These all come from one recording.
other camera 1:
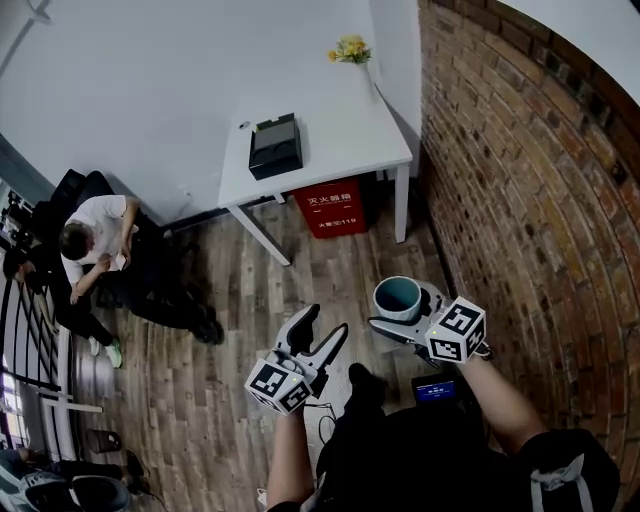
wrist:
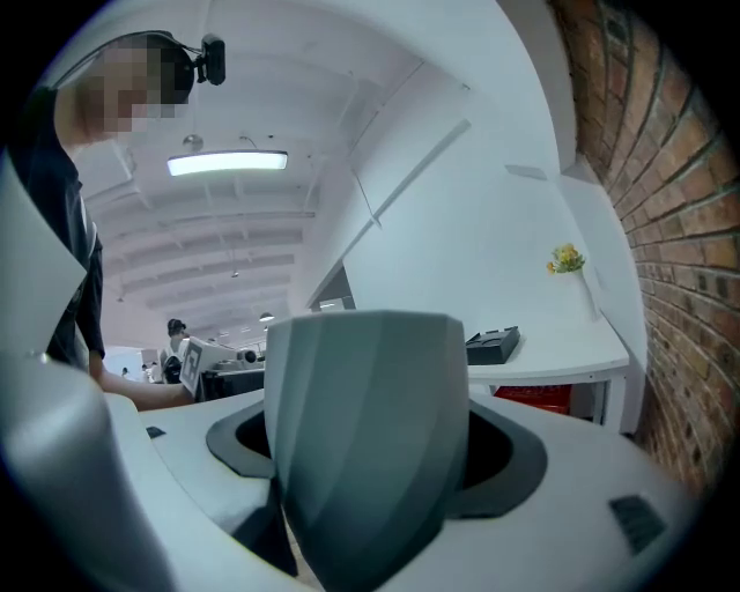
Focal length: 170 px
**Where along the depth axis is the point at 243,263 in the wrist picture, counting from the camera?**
Its depth is about 4.07 m.

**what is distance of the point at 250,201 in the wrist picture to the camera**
I'd estimate 2.24 m.

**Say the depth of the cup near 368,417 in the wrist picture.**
It's 0.05 m away.

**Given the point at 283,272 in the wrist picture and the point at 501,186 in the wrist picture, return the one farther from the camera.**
the point at 283,272 in the wrist picture

